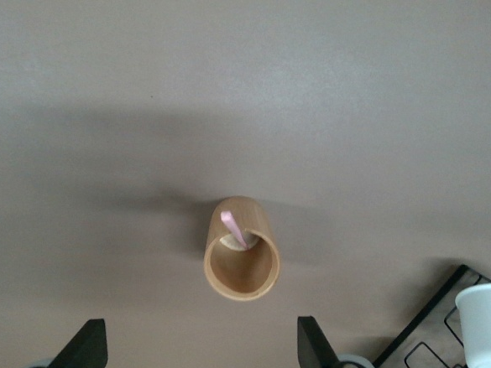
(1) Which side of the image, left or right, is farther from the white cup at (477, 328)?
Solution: left
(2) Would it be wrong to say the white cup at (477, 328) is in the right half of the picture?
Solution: no
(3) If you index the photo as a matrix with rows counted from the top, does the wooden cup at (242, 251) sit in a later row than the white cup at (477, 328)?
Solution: no
